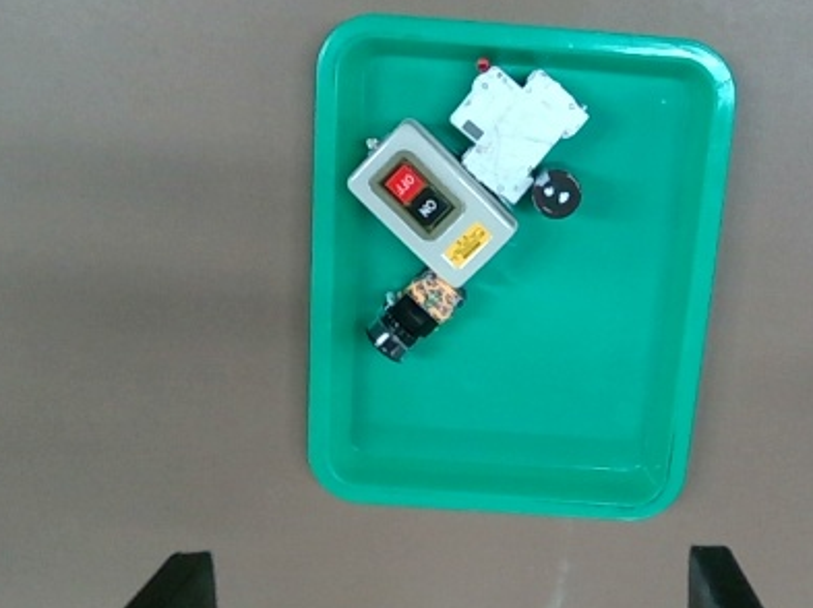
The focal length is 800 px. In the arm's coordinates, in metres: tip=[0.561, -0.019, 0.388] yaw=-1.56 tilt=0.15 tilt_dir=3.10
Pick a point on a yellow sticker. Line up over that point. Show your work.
Yellow sticker: at (466, 247)
Spot straight below the gripper: (494, 229)
Offset right in the picture ≈ -0.018 m
Offset up in the picture ≈ -0.011 m
Picture right, in the arm's axes = (cos(yaw), sin(yaw)) = (cos(-1.56), sin(-1.56)) = (0.011, -1.000)
Picture up, in the arm's axes = (-sin(yaw), cos(yaw)) = (1.000, 0.011)
Move = offset right * picture right + offset up * picture up = -0.018 * (0.011, -1.000) + (-0.011) * (1.000, 0.011) = (-0.011, 0.018) m
Target = tip + move = (0.561, -0.019) + (-0.011, 0.018) = (0.550, -0.001) m
Length of the move = sqrt((-0.011)^2 + 0.018^2) = 0.021 m
Lined up to begin with (within 0.02 m)? 0.021 >= 0.02, so no
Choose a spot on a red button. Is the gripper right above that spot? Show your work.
Red button: at (406, 180)
Spot straight below the gripper: (494, 229)
Offset right in the picture ≈ -0.053 m
Offset up in the picture ≈ 0.032 m
Picture right, in the arm's axes = (cos(yaw), sin(yaw)) = (cos(-1.56), sin(-1.56)) = (0.011, -1.000)
Picture up, in the arm's axes = (-sin(yaw), cos(yaw)) = (1.000, 0.011)
Move = offset right * picture right + offset up * picture up = -0.053 * (0.011, -1.000) + 0.032 * (1.000, 0.011) = (0.031, 0.053) m
Target = tip + move = (0.561, -0.019) + (0.031, 0.053) = (0.592, 0.034) m
Length of the move = sqrt(0.031^2 + 0.053^2) = 0.061 m
Lined up (within 0.02 m)? 0.061 >= 0.02, so no
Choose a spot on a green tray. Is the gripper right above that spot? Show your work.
Green tray: at (545, 402)
Spot straight below the gripper: (494, 229)
Offset right in the picture ≈ 0.032 m
Offset up in the picture ≈ -0.137 m
Picture right, in the arm's axes = (cos(yaw), sin(yaw)) = (cos(-1.56), sin(-1.56)) = (0.011, -1.000)
Picture up, in the arm's axes = (-sin(yaw), cos(yaw)) = (1.000, 0.011)
Move = offset right * picture right + offset up * picture up = 0.032 * (0.011, -1.000) + (-0.137) * (1.000, 0.011) = (-0.137, -0.034) m
Target = tip + move = (0.561, -0.019) + (-0.137, -0.034) = (0.424, -0.053) m
Length of the move = sqrt((-0.137)^2 + (-0.034)^2) = 0.141 m
Lined up (within 0.02 m)? 0.141 >= 0.02, so no
